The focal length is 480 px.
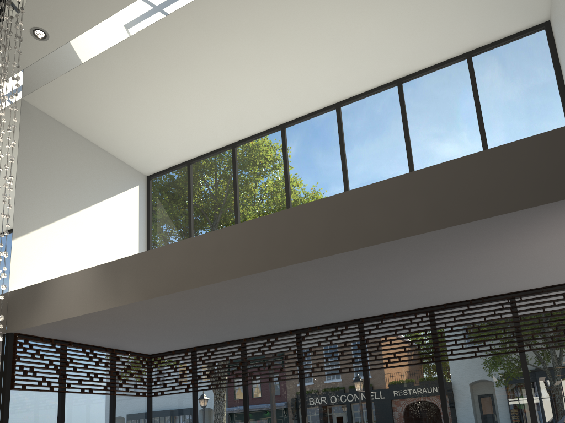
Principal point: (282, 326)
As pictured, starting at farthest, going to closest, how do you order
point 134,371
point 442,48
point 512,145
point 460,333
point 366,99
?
point 134,371
point 366,99
point 442,48
point 460,333
point 512,145

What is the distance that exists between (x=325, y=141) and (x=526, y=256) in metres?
3.62

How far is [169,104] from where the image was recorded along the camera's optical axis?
21.3ft

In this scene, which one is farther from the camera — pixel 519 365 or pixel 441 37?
pixel 441 37

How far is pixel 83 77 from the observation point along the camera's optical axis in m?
5.91

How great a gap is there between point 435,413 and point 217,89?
493cm

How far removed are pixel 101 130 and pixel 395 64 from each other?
13.8 ft

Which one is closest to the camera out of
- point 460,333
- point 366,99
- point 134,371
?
point 460,333

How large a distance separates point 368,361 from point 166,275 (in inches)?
104

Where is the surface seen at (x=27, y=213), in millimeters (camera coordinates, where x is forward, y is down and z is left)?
(5992, -1415, 3214)

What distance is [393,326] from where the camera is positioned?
570 centimetres

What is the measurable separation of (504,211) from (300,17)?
3.59 metres

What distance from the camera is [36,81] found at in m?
5.93

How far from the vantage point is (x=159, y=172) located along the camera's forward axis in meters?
8.07

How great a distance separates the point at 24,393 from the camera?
18.3 ft

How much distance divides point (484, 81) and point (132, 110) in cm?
458

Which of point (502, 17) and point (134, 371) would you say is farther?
point (134, 371)

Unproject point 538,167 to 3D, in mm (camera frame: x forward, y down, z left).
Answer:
(3134, -1042, -1684)

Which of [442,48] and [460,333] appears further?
[442,48]

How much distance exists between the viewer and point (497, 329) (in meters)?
5.16

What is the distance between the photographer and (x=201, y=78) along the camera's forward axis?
605cm

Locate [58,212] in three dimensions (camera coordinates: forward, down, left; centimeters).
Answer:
(642, -153, 303)

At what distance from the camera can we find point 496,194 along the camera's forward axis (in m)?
3.23
